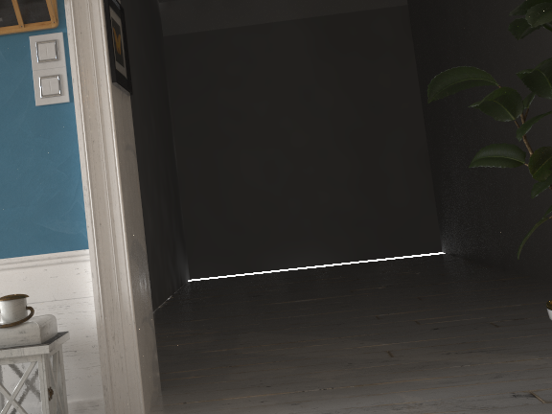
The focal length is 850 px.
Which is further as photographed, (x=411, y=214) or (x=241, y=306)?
(x=411, y=214)

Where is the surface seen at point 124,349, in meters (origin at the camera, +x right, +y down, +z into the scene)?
(-0.53, 0.49, 2.96)

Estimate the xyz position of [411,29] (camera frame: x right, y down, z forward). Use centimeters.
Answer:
(143, -187, 895)

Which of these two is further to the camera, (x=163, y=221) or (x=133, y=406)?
(x=163, y=221)

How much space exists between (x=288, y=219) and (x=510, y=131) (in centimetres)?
347

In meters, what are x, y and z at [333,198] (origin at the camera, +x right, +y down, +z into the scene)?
(0.60, -0.09, 9.00)

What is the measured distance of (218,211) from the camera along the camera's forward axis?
9.00 meters

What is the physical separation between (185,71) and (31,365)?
6.62 metres

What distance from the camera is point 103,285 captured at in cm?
295

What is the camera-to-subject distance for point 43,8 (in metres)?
2.98

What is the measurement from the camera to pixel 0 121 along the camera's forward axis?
2.99 m

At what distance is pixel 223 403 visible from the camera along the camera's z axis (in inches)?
121

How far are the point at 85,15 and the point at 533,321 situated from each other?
253cm

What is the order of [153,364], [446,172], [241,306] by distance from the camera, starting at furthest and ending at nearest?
[446,172]
[241,306]
[153,364]

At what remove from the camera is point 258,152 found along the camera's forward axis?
354 inches

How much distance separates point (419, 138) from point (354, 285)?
2821mm

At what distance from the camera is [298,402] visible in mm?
2969

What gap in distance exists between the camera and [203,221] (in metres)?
9.00

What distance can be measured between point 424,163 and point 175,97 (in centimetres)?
271

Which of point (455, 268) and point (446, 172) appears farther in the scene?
point (446, 172)

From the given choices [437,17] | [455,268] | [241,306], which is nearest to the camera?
[241,306]

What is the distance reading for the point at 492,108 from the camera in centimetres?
259

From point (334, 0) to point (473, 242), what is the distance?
3.10 meters
